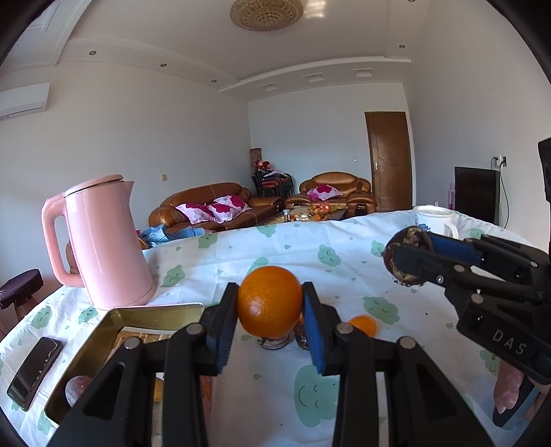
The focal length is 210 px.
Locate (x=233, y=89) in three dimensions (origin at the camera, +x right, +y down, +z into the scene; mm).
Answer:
(-822, -2736, 3666)

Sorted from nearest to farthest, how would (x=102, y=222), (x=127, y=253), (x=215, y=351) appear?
1. (x=215, y=351)
2. (x=102, y=222)
3. (x=127, y=253)

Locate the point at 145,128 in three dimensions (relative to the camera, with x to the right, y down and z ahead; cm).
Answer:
(-174.2, -131.4, 227.8)

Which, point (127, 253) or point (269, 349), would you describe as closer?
point (269, 349)

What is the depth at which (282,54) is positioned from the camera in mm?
2669

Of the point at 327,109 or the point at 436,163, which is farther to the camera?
the point at 327,109

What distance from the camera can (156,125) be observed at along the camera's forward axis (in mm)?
2448

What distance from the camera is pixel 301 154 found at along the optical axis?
4344mm

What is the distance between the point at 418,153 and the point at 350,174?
58.84 inches

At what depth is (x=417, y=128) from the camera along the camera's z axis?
3025 millimetres

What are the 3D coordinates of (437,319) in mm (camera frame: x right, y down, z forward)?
(210, 119, 193)

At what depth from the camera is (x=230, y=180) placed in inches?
158.22

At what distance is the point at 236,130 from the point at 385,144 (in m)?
3.092

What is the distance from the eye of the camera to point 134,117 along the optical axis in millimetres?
2092

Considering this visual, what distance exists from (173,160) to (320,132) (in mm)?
2908

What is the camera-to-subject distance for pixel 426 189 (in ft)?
10.180

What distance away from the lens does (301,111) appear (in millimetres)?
4112

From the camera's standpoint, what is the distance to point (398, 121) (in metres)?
3.429

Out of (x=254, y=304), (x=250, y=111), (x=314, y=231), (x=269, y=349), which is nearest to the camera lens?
(x=254, y=304)

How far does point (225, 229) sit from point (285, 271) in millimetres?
2341

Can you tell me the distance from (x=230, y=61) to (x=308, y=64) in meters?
1.356

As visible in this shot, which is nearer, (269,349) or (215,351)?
(215,351)

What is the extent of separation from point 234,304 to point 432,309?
10.73 inches
